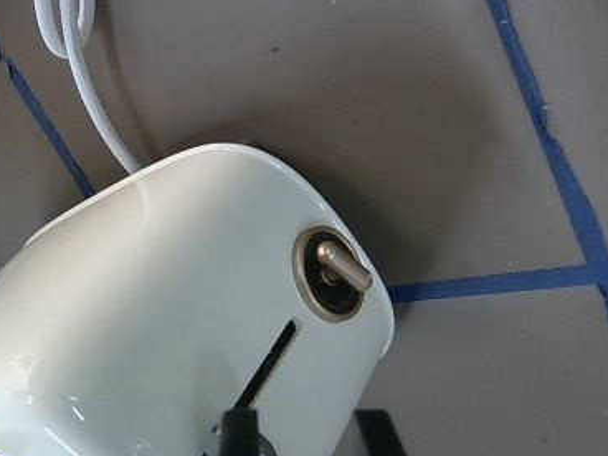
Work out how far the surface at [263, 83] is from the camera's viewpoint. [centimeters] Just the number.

32.3

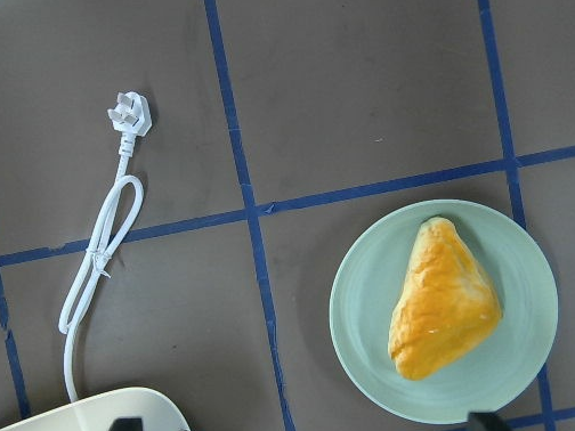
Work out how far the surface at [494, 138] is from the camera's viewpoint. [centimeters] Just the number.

48.5

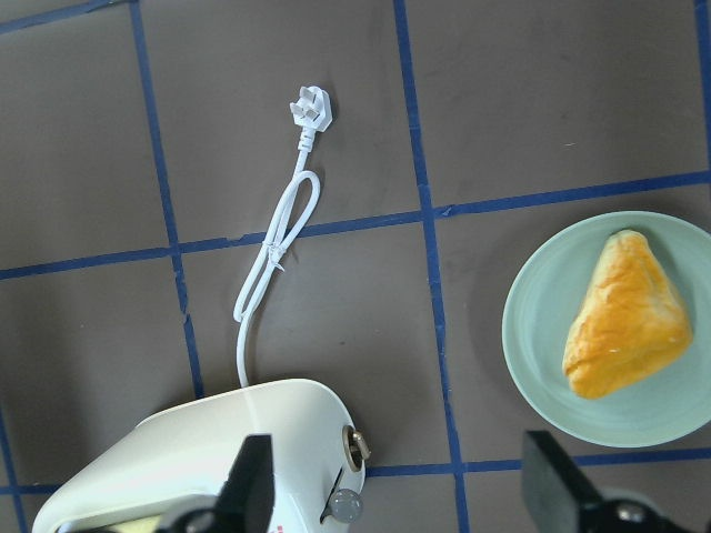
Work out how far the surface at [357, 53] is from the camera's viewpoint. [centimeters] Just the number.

45.2

